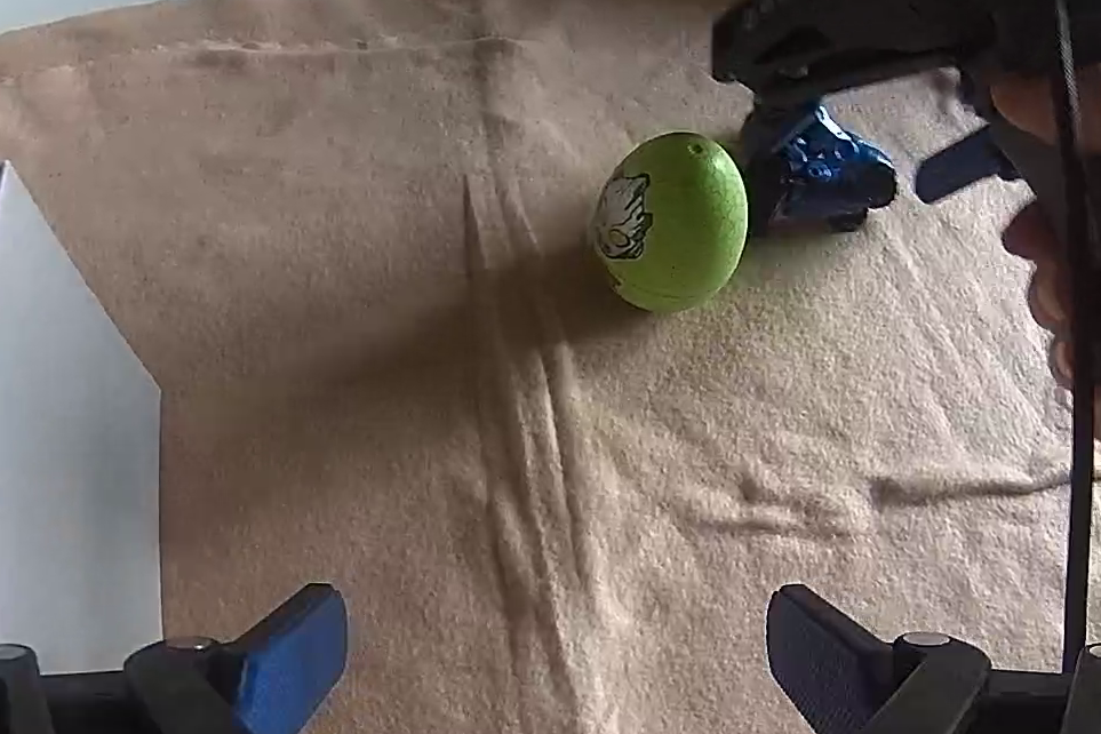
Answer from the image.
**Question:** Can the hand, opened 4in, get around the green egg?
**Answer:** Yep.

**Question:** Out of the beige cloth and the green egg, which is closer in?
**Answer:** The green egg.

